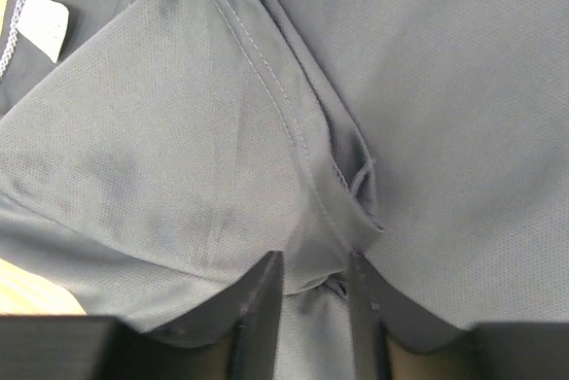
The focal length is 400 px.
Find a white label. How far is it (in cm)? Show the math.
Location: (43, 20)
Endpoints: (35, 45), (54, 2)
Apparent size = √((54 - 35)² + (45 - 2)²) = 47 px
Physical size ≈ 2.3 cm
Distance = focal length × physical size / apparent size = 400 × 2.3 / 47 = 19.6 cm
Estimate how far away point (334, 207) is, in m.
0.165
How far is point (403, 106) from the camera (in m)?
0.160
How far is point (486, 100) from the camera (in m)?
0.152
